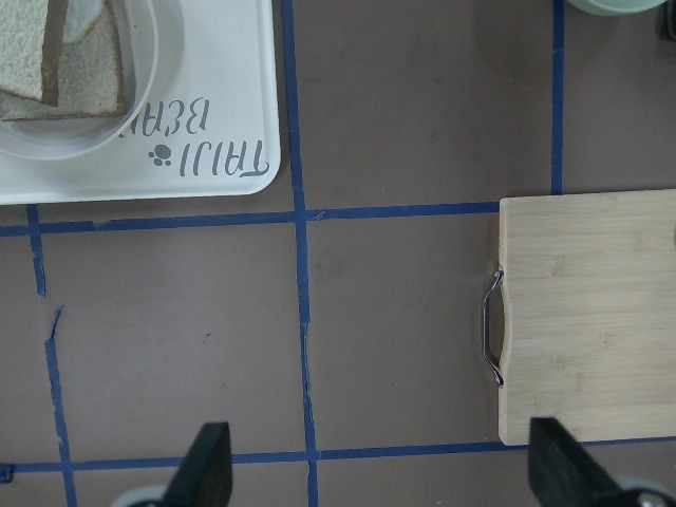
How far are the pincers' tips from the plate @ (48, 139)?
About 0.425 m
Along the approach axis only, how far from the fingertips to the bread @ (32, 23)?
About 0.237 m
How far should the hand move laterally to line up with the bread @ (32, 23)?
0.252 m left
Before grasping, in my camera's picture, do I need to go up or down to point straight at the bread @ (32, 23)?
Up
